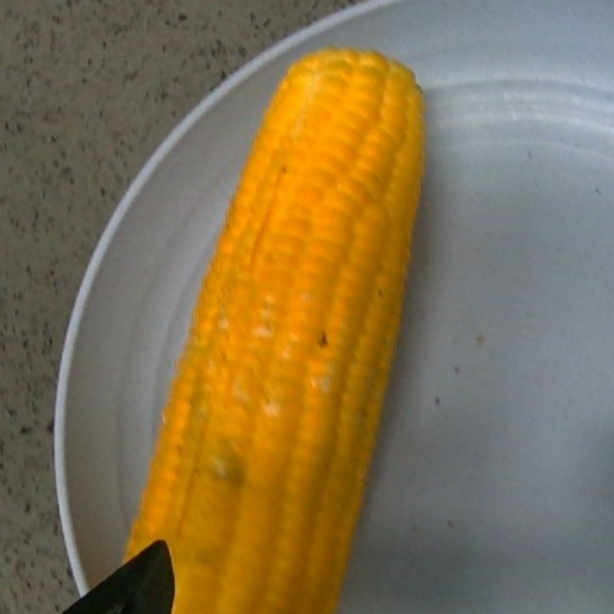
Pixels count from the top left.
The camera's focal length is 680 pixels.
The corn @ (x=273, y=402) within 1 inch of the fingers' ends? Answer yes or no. No.
